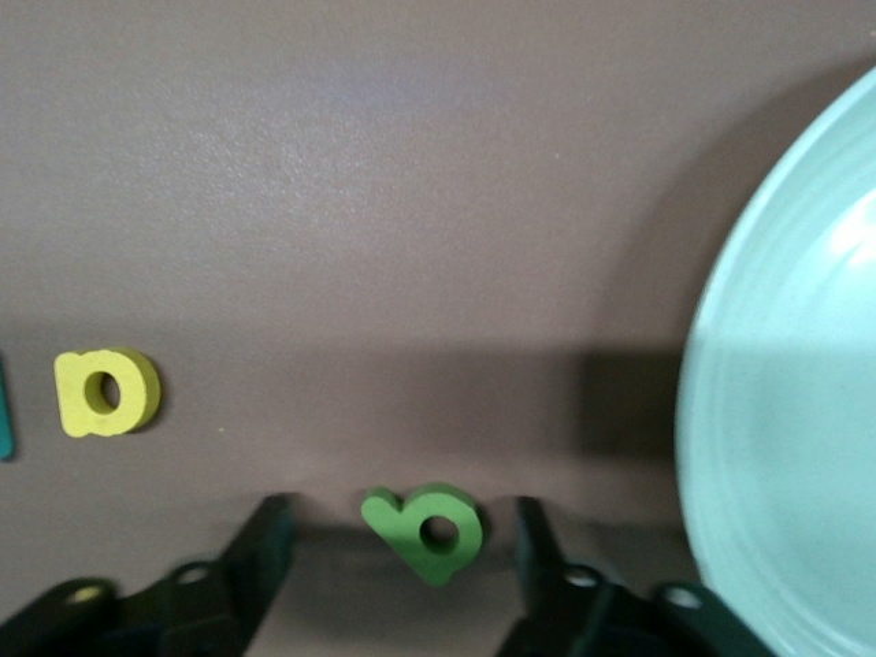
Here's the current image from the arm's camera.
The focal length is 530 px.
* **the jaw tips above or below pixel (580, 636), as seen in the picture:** above
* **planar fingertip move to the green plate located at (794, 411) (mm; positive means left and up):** -106, 40
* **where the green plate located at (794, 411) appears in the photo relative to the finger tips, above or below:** above
